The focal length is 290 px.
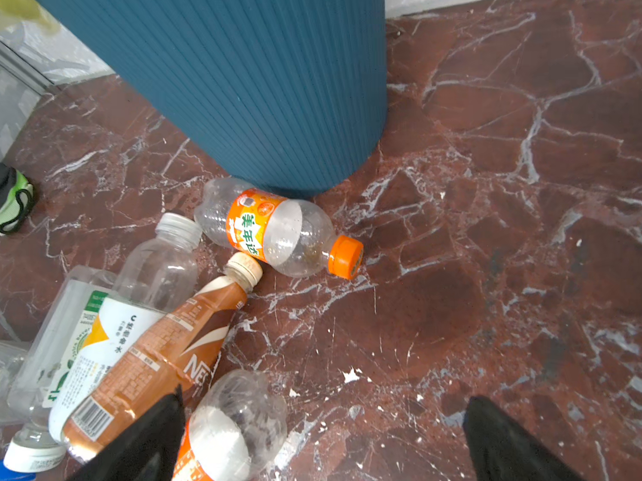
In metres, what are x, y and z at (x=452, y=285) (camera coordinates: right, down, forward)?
(0.105, 0.033, 0.231)

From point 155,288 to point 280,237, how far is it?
0.436 feet

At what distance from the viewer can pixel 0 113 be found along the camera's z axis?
1.928ft

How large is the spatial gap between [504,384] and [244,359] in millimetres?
205

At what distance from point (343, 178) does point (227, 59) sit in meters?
0.16

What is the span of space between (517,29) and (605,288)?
256 millimetres

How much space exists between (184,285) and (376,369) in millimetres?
199

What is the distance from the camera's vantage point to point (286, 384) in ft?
0.79

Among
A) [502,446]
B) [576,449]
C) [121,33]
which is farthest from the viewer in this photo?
[576,449]

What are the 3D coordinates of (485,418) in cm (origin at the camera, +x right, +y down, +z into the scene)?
(4.6, 4.7, 8.1)

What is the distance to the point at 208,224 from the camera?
0.853 ft

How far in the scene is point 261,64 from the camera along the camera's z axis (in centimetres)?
16.9

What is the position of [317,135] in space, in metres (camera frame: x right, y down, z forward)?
(-0.003, -0.078, 0.232)

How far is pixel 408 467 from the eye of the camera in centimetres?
19.7

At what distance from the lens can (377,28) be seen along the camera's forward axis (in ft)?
0.70

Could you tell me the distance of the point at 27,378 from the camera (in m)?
0.24

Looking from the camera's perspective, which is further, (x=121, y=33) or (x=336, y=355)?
(x=336, y=355)

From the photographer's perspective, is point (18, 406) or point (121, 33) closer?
point (121, 33)

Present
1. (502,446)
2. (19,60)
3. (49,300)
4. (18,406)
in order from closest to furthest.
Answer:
(502,446) → (18,406) → (49,300) → (19,60)

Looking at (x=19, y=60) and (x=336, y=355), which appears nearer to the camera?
(x=336, y=355)

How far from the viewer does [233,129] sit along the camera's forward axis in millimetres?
211

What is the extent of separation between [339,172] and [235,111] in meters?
0.12

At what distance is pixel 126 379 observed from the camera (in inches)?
7.40
